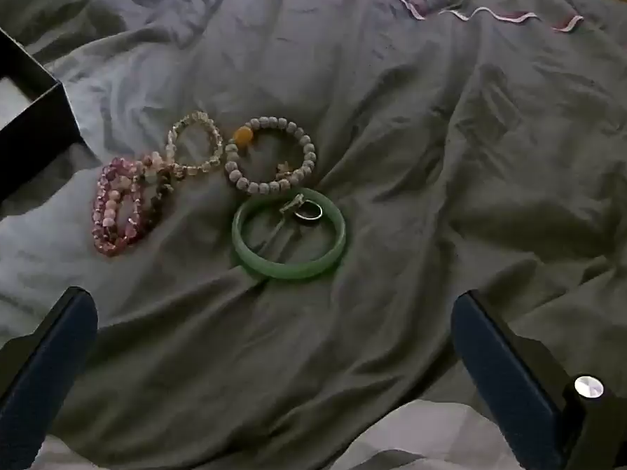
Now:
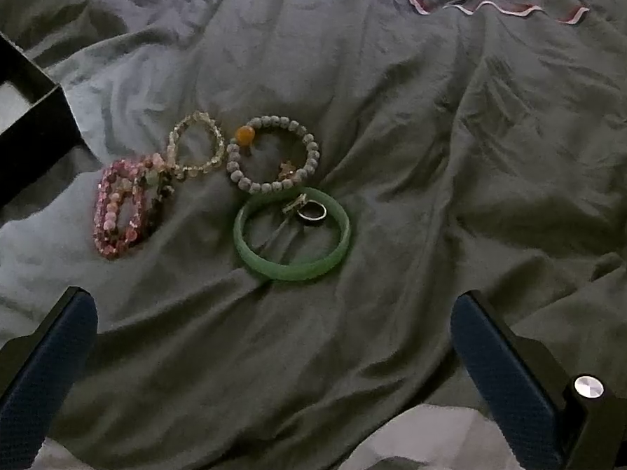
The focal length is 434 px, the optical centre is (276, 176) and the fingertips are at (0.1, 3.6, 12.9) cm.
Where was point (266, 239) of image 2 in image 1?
[264, 239]
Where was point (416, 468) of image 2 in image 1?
[411, 461]
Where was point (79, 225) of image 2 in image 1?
[78, 223]
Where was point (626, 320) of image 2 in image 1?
[615, 323]
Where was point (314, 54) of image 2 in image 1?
[312, 58]
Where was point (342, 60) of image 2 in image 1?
[339, 64]
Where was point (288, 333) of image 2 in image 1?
[285, 332]
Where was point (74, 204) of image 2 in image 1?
[73, 201]
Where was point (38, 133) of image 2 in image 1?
[36, 130]
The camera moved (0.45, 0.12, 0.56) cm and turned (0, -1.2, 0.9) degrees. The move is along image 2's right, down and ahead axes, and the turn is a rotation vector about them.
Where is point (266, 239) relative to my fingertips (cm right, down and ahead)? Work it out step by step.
Match in image 1: (264, 239)
Lens distortion: small
Corrected for the turn = (264, 239) rotated by (0, 1.2, -0.9) degrees = (274, 239)
Parallax in x = 274 - 266 = 8 px, too small to triangulate
Estimated depth ≈ 27.2 cm
Right of the camera = (x - centre x) * depth / focal length = (266 - 276) * 27.2 / 434 = -0.6 cm
Down from the camera = (y - centre y) * depth / focal length = (239 - 176) * 27.2 / 434 = 3.9 cm
From the fingertips = (right, down, depth) - fingertips = (-0.6, 3.9, 27.2) - (0.1, 3.6, 12.9) = (-0.7, 0.3, 14.3) cm
If I closed now, would that point be between the fingertips? no
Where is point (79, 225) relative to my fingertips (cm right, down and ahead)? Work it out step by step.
Match in image 1: (78, 223)
Lens distortion: large, but it mostly cancels out here
Corrected for the turn = (78, 223) rotated by (0, 1.2, -0.9) degrees = (90, 226)
Parallax in x = 90 - 79 = 11 px
Pixels from centre = 90 - 276 = -186 px
Depth = (focal length * move right - pixels from centre * move ahead) / parallax = (434 * 0.45 - (-186) * 0.56) / 11 = (195.3 - (-104.16)) / 11 = 299.46 / 11 = 27.2 cm
Right of the camera ≈ -13.4 cm
Down from the camera ≈ 3.3 cm
From the fingertips = (right, down, depth) - fingertips = (-13.4, 3.3, 27.2) - (0.1, 3.6, 12.9) = (-13.5, -0.3, 14.3) cm
If I closed now, would that point be between the fingertips? no
